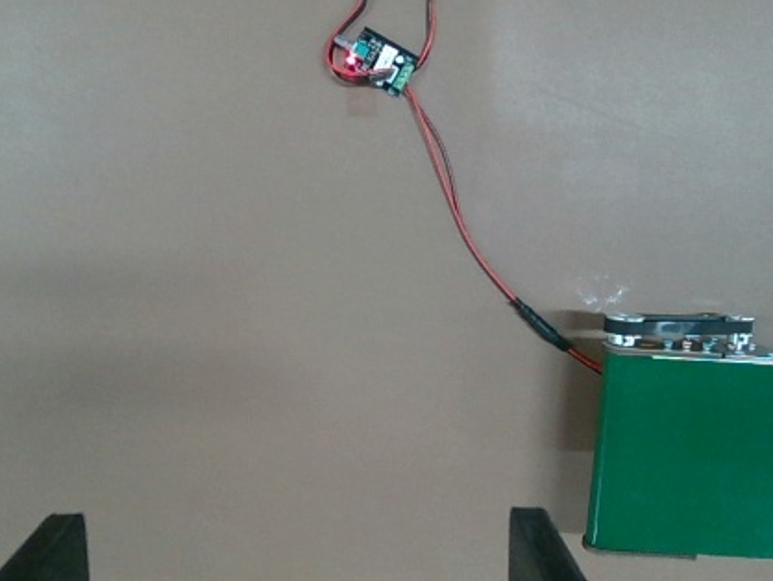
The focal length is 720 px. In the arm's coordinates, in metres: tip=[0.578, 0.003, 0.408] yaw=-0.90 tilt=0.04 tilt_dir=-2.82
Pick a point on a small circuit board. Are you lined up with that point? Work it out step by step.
Small circuit board: at (376, 54)
Where the gripper would land: (342, 269)
Offset right in the image ≈ 0.029 m
Offset up in the image ≈ 0.167 m
Image right, in the arm's axes = (cos(yaw), sin(yaw)) = (cos(-0.90), sin(-0.90)) = (0.622, -0.783)
Image up, in the arm's axes = (-sin(yaw), cos(yaw)) = (0.783, 0.622)
Move = offset right × image right + offset up × image up = 0.029 × (0.622, -0.783) + 0.167 × (0.783, 0.622) = (0.149, 0.081) m
Goal = tip + move = (0.578, 0.003) + (0.149, 0.081) = (0.727, 0.084) m
Length of the move = √(0.149² + 0.081²) = 0.170 m
Lined up (within 0.02 m)? 0.170 ≥ 0.02, so no
